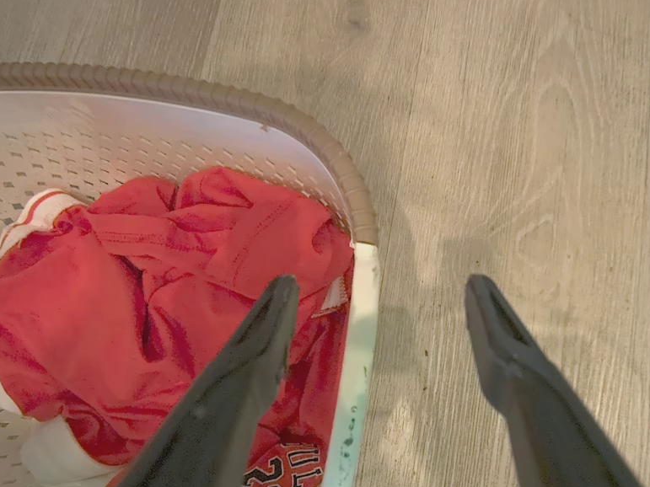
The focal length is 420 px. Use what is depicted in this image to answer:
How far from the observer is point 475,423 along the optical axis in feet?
0.924

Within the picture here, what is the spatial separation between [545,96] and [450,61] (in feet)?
0.259

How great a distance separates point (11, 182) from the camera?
28.4cm

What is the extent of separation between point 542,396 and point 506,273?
9.33 inches

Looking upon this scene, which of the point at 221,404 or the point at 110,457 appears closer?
the point at 221,404

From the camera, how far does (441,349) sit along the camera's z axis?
293 millimetres

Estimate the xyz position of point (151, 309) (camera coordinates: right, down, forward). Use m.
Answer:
(-0.101, 0.038, 0.259)

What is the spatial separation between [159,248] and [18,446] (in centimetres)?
16.0

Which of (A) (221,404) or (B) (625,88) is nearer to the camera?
(A) (221,404)

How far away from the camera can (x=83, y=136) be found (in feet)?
0.849

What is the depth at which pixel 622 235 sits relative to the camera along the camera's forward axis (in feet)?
0.898

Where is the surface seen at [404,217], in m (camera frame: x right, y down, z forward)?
(0.059, -0.019, 0.310)

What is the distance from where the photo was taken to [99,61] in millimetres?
381

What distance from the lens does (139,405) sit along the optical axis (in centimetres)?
26.1

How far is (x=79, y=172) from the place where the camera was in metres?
0.291

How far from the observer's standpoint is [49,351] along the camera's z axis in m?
0.270

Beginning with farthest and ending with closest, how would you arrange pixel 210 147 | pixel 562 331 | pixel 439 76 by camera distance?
1. pixel 439 76
2. pixel 562 331
3. pixel 210 147

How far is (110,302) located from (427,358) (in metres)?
0.209

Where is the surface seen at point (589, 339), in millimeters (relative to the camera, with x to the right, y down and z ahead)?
(182, 68, 271)

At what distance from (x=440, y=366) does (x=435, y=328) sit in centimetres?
2.7

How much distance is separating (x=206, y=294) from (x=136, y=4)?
300 millimetres

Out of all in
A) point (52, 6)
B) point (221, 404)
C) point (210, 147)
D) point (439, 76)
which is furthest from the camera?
point (52, 6)

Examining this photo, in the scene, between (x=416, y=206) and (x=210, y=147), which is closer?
(x=210, y=147)
